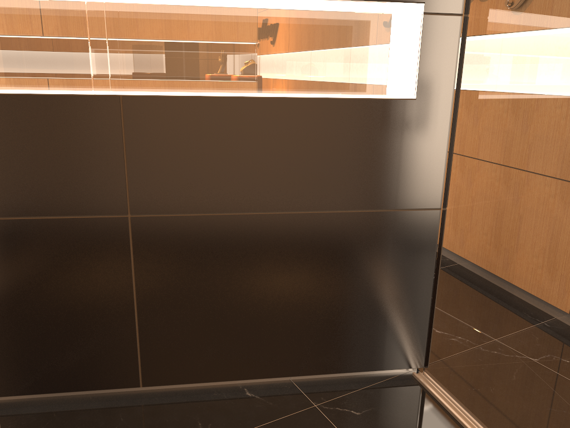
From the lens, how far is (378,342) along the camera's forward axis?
8.38 ft

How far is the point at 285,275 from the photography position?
7.79 feet

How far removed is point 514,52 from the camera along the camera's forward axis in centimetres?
189

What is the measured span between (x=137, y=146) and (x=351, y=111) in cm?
95

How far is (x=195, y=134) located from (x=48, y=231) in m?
0.77

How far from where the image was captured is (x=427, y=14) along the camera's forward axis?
2136mm

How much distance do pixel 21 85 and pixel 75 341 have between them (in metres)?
1.16

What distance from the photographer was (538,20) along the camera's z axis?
177cm

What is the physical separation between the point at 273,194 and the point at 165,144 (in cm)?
52

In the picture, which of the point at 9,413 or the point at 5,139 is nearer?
the point at 5,139

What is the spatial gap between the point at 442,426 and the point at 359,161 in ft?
4.19

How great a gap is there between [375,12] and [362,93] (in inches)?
13.4

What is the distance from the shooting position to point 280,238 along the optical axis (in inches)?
91.2

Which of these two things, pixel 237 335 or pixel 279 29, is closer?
pixel 279 29

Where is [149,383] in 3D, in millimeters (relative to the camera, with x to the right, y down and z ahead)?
(-667, 834, 2428)

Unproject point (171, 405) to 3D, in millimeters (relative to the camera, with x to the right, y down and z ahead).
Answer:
(-549, 924, 2379)

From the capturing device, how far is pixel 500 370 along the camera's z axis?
2083 mm

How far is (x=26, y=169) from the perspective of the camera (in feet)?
6.79

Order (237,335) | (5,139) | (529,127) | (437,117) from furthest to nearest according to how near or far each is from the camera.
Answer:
(237,335) → (437,117) → (5,139) → (529,127)

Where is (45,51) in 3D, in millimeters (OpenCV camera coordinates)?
(-952, -645, 1961)

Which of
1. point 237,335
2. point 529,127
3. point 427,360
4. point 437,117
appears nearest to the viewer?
point 529,127

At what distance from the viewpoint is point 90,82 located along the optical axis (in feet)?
6.61

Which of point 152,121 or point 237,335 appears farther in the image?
point 237,335
